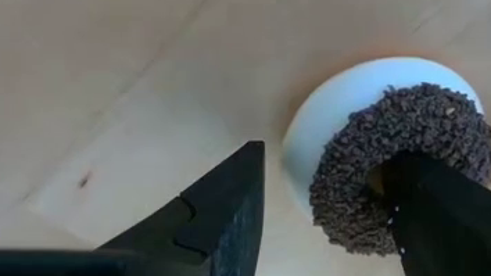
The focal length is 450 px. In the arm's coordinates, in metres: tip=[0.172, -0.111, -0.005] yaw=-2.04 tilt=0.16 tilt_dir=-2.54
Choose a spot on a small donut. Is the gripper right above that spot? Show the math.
Small donut: at (387, 125)
Spot straight below the gripper: (310, 159)
Offset right in the picture ≈ 0.013 m
Offset up in the picture ≈ 0.017 m
Picture right, in the arm's axes = (cos(yaw), sin(yaw)) = (cos(-2.04), sin(-2.04)) = (-0.452, -0.892)
Picture up, in the arm's axes = (-sin(yaw), cos(yaw)) = (0.892, -0.452)
Move = offset right · picture right + offset up · picture up = 0.013 · (-0.452, -0.892) + 0.017 · (0.892, -0.452) = (0.009, -0.019) m
Goal = tip + move = (0.172, -0.111) + (0.009, -0.019) = (0.181, -0.130) m
Length of the move = √(0.009² + (-0.019)²) = 0.021 m
Lined up (within 0.02 m)? 0.021 ≥ 0.02, so no
